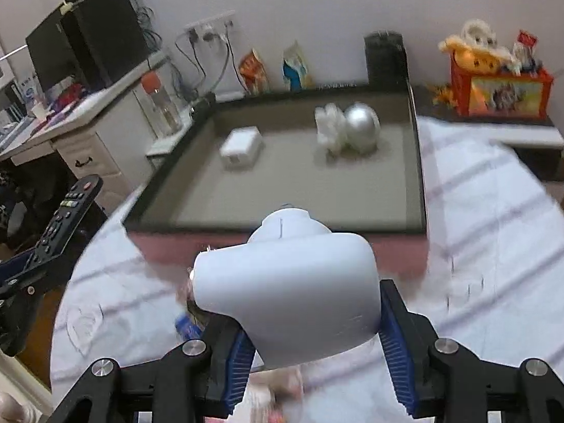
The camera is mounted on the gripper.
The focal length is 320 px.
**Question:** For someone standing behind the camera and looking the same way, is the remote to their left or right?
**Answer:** left

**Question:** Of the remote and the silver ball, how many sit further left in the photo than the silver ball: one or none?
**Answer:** one

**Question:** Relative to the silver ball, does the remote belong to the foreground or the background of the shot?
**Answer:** the foreground

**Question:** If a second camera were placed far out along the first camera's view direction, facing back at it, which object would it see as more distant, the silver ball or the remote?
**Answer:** the remote

